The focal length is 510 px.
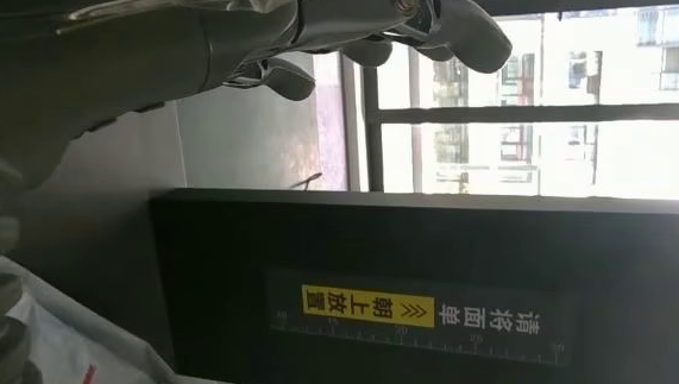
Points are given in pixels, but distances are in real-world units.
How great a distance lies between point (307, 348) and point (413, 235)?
0.114m

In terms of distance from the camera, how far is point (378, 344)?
329 mm

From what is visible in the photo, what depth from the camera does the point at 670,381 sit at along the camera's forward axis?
265 mm

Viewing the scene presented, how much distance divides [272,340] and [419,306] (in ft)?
0.363

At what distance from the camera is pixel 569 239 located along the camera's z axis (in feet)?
0.880

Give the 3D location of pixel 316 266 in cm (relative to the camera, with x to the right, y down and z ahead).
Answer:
(-1.4, 4.8, 33.3)

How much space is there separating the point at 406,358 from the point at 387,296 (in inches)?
1.69

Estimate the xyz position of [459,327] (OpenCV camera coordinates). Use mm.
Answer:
(73, 82, 305)

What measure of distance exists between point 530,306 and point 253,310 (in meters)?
0.184

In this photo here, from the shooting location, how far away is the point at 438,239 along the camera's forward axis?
0.976 feet

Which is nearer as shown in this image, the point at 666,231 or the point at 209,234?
the point at 666,231

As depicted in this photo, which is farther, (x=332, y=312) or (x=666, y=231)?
(x=332, y=312)

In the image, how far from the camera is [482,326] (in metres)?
0.300

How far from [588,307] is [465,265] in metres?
0.070

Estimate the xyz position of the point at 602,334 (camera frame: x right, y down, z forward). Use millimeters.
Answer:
(146, 79, 274)

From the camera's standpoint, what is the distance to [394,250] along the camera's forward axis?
310 millimetres

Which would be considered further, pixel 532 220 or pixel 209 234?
pixel 209 234

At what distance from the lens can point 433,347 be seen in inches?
12.41

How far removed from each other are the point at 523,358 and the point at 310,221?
0.501 ft

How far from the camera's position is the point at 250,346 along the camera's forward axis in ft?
1.206

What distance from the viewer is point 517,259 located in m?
0.282
